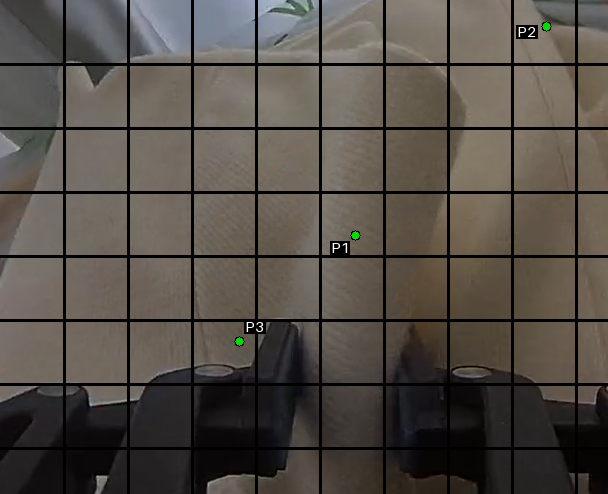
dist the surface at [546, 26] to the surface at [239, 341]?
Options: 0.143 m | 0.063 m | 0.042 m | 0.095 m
0.143 m
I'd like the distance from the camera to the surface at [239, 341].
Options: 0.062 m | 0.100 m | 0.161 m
0.161 m
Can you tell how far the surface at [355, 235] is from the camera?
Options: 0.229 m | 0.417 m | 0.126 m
0.126 m
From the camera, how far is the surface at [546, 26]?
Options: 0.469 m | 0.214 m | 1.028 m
0.214 m
